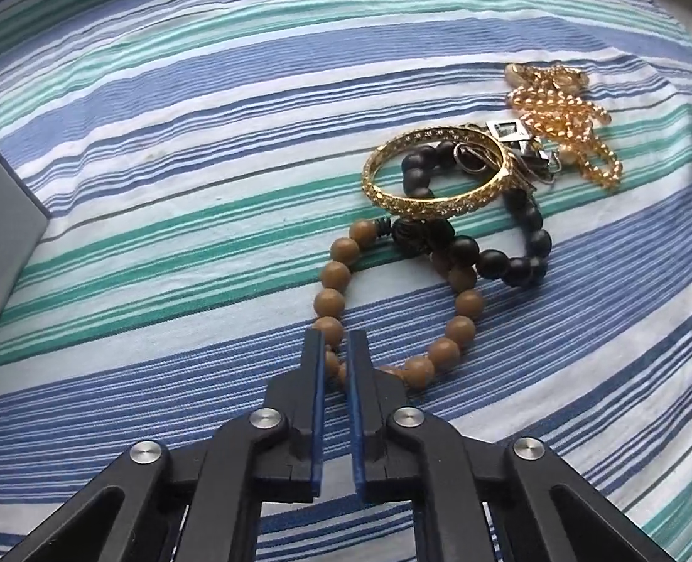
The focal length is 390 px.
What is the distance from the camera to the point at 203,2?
26.0cm

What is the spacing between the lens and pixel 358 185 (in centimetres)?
17.4

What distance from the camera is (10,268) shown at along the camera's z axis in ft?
0.461

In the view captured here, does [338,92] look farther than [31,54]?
No

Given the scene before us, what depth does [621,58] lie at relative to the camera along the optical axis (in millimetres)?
243

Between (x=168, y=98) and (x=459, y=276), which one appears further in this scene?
(x=168, y=98)

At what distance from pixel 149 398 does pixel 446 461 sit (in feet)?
0.370

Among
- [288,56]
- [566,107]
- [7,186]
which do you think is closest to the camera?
[7,186]

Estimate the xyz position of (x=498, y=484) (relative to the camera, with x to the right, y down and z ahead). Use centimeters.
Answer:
(3.2, 4.3, 6.9)

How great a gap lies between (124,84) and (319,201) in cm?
17.6

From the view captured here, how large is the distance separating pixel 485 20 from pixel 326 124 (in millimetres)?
193

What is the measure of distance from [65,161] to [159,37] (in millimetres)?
137

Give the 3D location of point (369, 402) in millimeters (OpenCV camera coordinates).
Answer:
(6, 29, 90)

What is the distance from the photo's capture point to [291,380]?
98 mm

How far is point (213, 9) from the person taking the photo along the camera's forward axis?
0.253m

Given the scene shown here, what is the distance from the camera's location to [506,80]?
216mm

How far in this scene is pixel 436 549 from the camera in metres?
0.049

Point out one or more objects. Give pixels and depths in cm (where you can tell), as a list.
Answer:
- black bead bracelet [517,242]
- tan bead bracelet [335,277]
- striped bedsheet [210,142]: 18.4 cm
